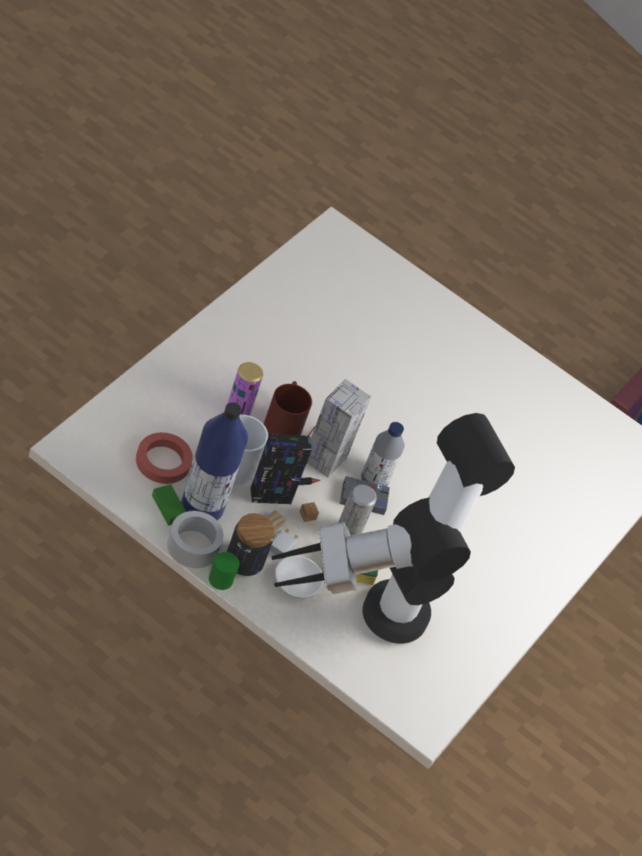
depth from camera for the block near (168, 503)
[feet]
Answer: 12.2 feet.
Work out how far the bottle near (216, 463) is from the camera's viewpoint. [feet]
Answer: 11.8 feet.
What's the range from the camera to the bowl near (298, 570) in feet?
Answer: 12.2 feet.
